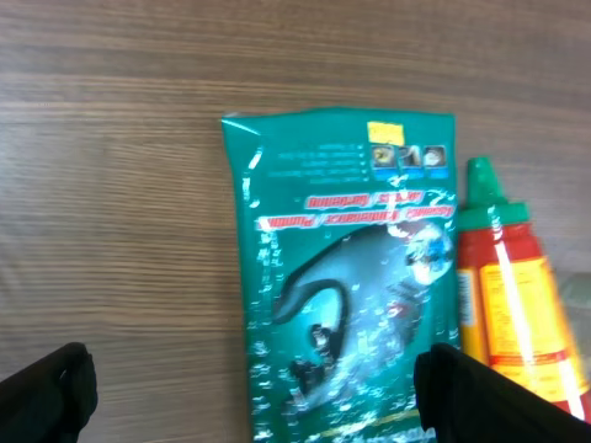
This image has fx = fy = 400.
- the bottle at (x=514, y=307) camera range: 8.7 in
- viewer distance to the pouch at (x=346, y=283): 8.6 in
- the spot at pixel (x=134, y=400) z distance from camera: 7.9 in
- depth reading for the spot at pixel (x=198, y=263): 8.3 in
